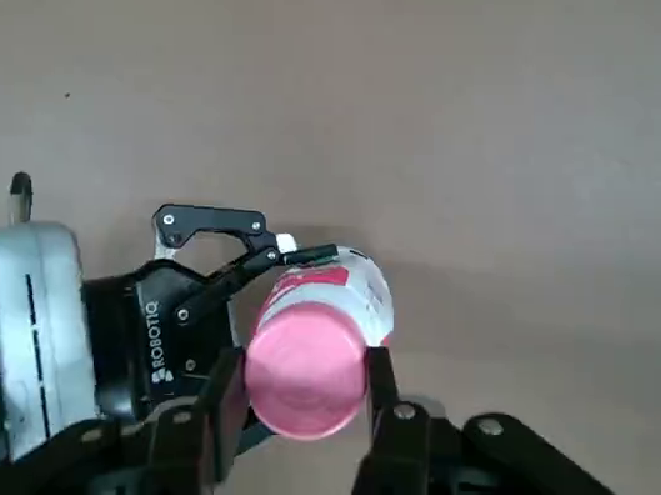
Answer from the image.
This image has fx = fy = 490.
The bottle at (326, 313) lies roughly 2 centimetres from the fingertips.
